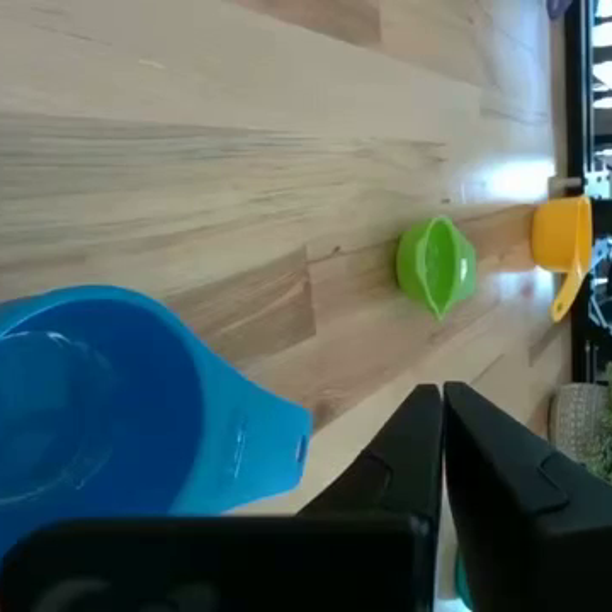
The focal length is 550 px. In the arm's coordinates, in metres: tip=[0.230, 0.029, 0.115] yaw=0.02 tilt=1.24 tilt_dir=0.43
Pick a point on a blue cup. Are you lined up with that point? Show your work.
Blue cup: pixel (68, 413)
Where the gripper would land, going straight down: (67, 389)
Offset right in the picture: about 0.002 m
Offset up in the picture: about -0.007 m
Picture right, in the arm's axes = (cos(yaw), sin(yaw)) = (cos(0.02), sin(0.02)) = (1.000, 0.020)
Picture up, in the arm's axes = (-sin(yaw), cos(yaw)) = (-0.020, 1.000)
Move = offset right * picture right + offset up * picture up = 0.002 * (1.000, 0.020) + (-0.007) * (-0.020, 1.000) = (0.002, -0.007) m
Target = tip + move = (0.230, 0.029) + (0.002, -0.007) = (0.232, 0.022) m
Distance to move = sqrt(0.002^2 + (-0.007)^2) = 0.007 m
Lined up (within 0.02 m)? 0.007 < 0.02, so yes
